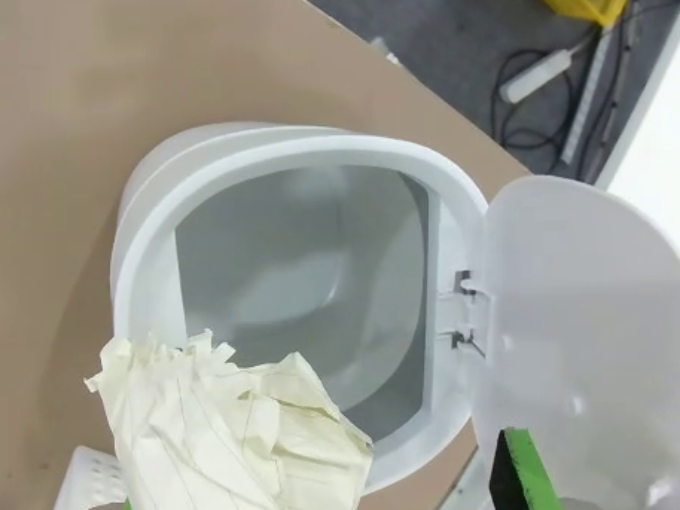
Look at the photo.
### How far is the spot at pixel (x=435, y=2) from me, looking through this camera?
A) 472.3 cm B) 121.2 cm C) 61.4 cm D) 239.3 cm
B

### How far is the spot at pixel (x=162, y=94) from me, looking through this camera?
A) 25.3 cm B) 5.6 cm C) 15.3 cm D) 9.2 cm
A

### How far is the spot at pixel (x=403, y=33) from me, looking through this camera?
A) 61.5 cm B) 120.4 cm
B

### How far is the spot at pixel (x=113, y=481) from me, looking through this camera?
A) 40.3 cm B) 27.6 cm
B

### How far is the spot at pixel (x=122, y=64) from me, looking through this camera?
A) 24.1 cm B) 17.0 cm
A

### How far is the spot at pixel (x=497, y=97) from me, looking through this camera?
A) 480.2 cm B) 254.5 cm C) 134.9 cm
C

